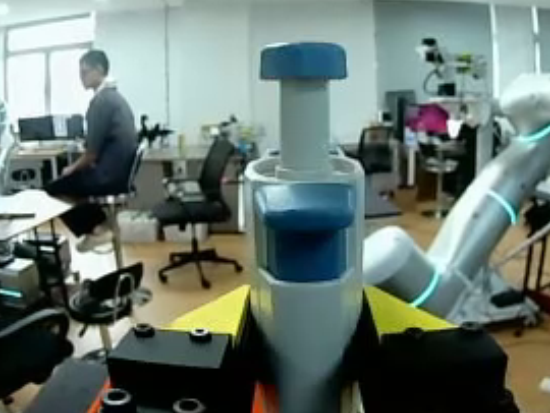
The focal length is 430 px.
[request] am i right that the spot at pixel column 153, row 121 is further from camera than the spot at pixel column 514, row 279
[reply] yes
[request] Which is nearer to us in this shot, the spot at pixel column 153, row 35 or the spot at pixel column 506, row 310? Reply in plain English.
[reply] It's the spot at pixel column 506, row 310.
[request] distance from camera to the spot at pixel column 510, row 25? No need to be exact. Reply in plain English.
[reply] About 5.0 metres from the camera.
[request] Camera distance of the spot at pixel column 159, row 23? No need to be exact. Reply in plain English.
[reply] It's 5.0 metres away.
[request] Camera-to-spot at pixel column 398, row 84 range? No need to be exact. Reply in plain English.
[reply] 5.1 metres, roughly.
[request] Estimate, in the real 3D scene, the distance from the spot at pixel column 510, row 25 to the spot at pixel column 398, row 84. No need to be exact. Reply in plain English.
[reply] I'd say 1.9 metres.
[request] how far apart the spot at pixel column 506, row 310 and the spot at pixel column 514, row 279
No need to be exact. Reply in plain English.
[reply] 0.7 metres
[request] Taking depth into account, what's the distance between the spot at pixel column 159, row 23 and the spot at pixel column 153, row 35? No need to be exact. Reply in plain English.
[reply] 0.2 metres
